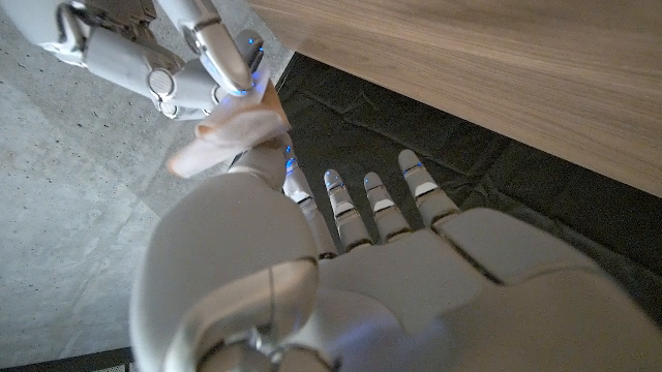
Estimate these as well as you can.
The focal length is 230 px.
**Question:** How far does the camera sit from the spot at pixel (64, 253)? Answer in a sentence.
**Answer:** Relative to the camera, the spot at pixel (64, 253) sits at a depth of 0.803m.

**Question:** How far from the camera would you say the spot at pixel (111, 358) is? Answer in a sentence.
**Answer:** The camera is separated from the spot at pixel (111, 358) by 1.094m.

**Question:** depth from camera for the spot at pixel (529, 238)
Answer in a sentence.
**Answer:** The estimated depth of the spot at pixel (529, 238) from the camera is 0.061m.

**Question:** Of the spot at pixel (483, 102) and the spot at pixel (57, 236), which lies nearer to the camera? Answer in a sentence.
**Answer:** Comparing the spot at pixel (483, 102) and the spot at pixel (57, 236), the smaller distance from the camera belongs to the spot at pixel (483, 102).

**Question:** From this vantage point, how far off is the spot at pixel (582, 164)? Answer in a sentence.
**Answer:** In this image, the depth of the spot at pixel (582, 164) is roughly 0.334m.

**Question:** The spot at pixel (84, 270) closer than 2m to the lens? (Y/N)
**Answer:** Y

